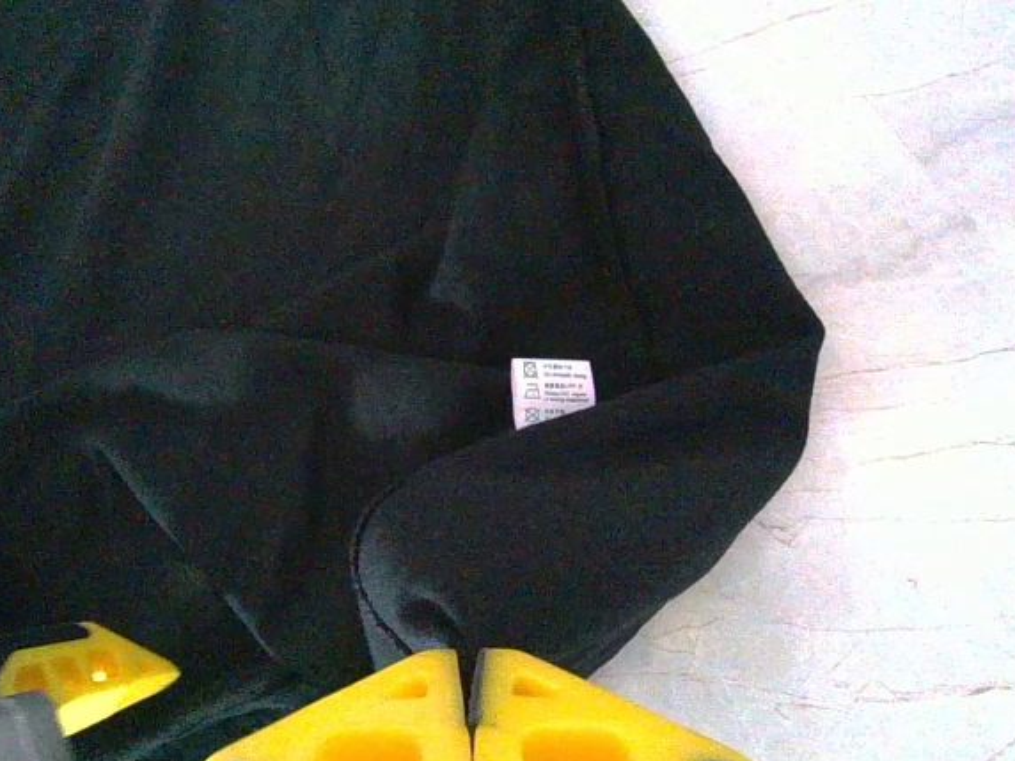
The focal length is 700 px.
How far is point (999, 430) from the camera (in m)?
0.191
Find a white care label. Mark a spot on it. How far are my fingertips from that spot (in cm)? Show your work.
Where the fingertips would meet: at (471, 691), depth ≈ 9.3 cm
White care label: at (549, 392), depth ≈ 22.1 cm
Forward = object depth - fingertip depth = 22.1 - 9.3 = 12.8 cm
Right of the fingertips ≈ 2.7 cm
Down from the fingertips ≈ -4.6 cm
Straight-line distance = √(forward² + right² + down²) = √(12.8² + 2.7² + (-4.6)²) = 13.9 cm
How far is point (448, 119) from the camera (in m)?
0.259
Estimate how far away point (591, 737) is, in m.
0.070
